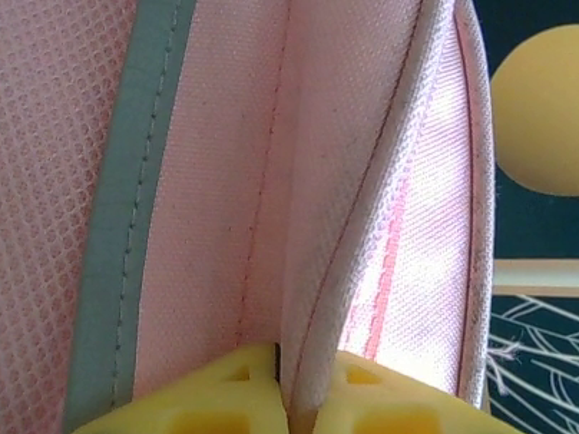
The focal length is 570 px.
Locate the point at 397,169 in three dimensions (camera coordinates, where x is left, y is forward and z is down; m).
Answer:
(-0.014, 0.075, -0.006)

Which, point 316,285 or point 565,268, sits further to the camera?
point 565,268

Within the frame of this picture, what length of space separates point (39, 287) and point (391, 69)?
63mm

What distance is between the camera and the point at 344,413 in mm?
73

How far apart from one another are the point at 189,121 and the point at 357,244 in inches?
1.44

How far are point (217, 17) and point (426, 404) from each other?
6.7 centimetres

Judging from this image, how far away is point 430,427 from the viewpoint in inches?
2.83

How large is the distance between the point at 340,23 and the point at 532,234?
0.605 metres

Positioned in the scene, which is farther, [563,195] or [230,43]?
[563,195]

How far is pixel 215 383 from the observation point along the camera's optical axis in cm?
7.9

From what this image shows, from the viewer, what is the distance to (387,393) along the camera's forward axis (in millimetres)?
77

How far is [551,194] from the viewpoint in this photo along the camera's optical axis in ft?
1.995

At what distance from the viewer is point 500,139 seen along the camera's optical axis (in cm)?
62.1

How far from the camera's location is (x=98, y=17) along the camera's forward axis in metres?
0.093

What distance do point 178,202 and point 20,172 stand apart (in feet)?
0.084

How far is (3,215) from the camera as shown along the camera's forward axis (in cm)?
8.9

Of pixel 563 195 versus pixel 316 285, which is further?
pixel 563 195

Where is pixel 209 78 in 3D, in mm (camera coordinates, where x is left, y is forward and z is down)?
(13, 92, -23)

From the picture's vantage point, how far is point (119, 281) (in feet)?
0.285

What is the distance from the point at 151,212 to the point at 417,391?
0.047 metres

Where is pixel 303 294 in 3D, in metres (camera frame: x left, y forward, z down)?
(-0.002, 0.076, 0.010)
